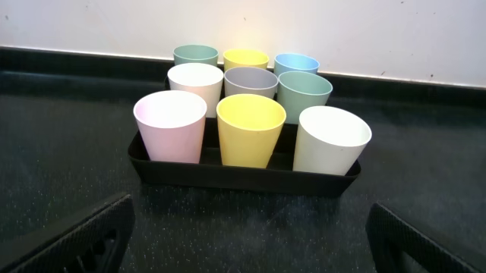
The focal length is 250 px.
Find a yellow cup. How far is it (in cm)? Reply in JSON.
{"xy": [252, 114], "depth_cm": 30.7}
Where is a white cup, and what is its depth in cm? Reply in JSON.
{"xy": [332, 131], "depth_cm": 29.6}
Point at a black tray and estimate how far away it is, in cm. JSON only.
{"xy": [274, 179], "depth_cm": 27.7}
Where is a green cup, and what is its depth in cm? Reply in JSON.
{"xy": [190, 50], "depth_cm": 44.0}
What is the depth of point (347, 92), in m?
0.511
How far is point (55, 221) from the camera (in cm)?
24.2
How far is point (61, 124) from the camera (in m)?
0.370
